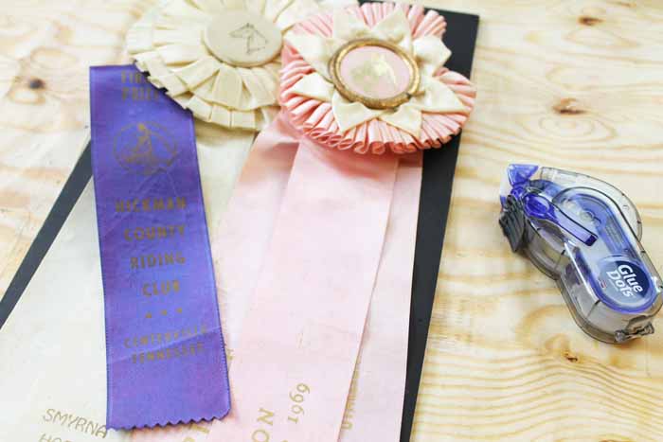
### depth from camera for the clear plastic housing
Measure in mm. Leave out the unit.
463

### Can the hand, opened 40 mm, get around the purple satin ribbon at <152, 258>?
No.

### What length does the clear plastic housing have in mm? Leave out the unit.
96

### what is distance of the rosette center medallion at <374, 73> to the camera
Measure in mm. Leave out the unit.
518

